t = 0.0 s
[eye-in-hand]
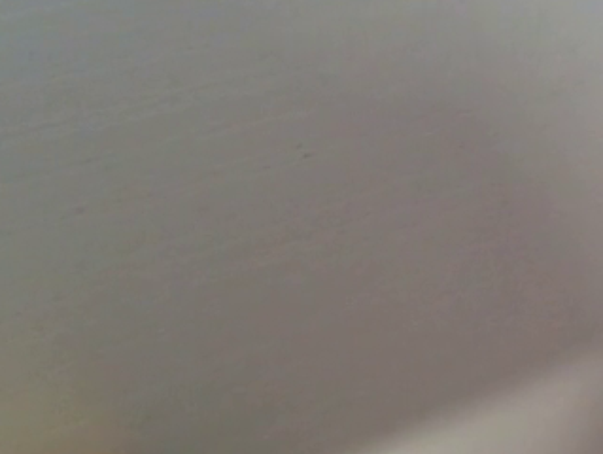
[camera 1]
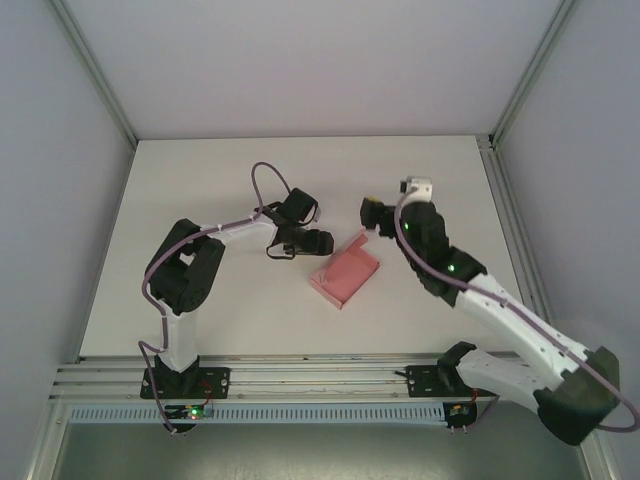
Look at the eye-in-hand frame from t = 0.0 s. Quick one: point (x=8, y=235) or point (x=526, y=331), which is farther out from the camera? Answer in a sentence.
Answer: Of point (x=526, y=331) and point (x=8, y=235), the more remote from the camera is point (x=526, y=331).
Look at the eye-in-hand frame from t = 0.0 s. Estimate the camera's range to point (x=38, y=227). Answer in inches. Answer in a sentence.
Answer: The camera depth at point (x=38, y=227) is 3.7 inches.
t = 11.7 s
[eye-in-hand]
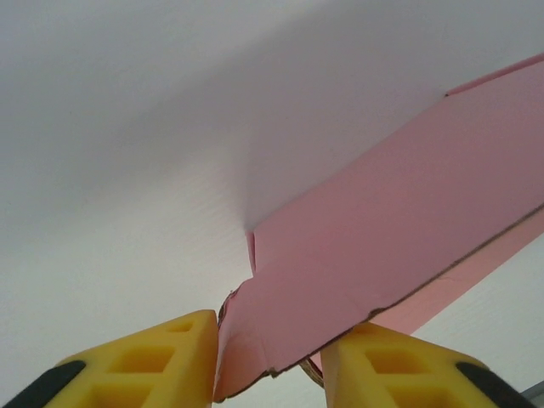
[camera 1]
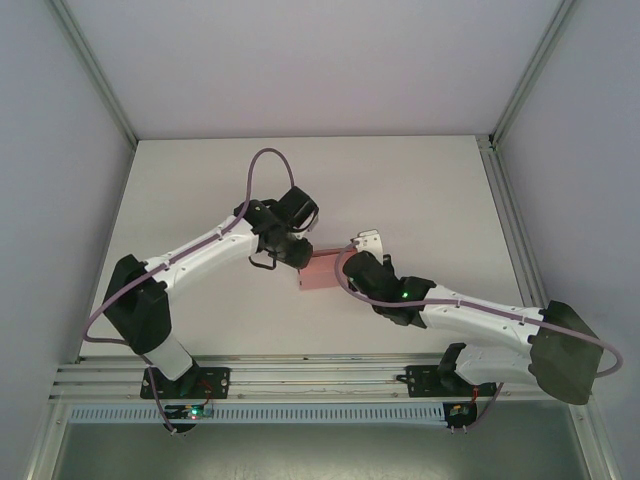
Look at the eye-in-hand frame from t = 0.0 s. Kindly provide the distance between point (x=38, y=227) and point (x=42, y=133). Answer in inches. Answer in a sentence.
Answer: Point (x=42, y=133) lies at a distance from point (x=38, y=227) of about 0.4 inches.
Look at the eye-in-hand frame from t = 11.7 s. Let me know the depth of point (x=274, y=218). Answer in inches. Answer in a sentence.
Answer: The range from the camera to point (x=274, y=218) is 7.9 inches.
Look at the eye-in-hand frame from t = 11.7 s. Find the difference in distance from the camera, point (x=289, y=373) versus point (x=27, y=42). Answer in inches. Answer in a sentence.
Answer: Subtracting the depth of point (x=27, y=42) from that of point (x=289, y=373) gives 1.4 inches.
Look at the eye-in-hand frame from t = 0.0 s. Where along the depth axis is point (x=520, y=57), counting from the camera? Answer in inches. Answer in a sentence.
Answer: From the look of it, point (x=520, y=57) is 4.3 inches from the camera.
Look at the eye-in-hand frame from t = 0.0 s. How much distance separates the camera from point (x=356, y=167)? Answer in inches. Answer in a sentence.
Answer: Relative to the camera, point (x=356, y=167) sits at a depth of 4.1 inches.
